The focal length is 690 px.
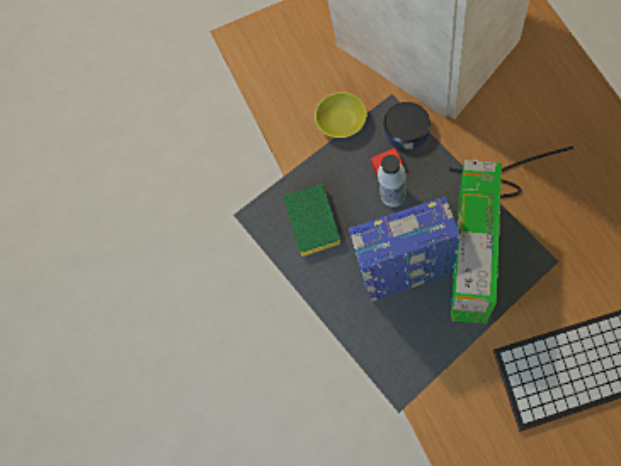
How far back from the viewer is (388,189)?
1148mm

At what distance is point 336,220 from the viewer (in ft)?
4.046

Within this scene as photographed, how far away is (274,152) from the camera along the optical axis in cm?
129.2

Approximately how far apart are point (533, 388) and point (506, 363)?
5.7 cm

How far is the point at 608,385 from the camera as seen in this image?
3.485 feet

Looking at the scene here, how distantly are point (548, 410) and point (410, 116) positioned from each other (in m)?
0.553

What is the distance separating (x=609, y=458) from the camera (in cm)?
104.7

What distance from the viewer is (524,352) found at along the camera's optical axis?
1.101 meters

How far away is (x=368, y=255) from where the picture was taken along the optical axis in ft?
3.219

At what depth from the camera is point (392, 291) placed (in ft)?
3.800

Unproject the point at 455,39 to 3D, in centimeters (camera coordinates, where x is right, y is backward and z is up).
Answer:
(22.0, -102.2, 29.6)

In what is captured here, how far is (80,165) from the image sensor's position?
224.0 centimetres

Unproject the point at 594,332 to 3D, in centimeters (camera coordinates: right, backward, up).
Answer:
(46.2, -108.9, -16.7)

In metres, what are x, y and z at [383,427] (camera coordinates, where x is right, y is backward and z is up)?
(0.198, -1.871, -0.508)
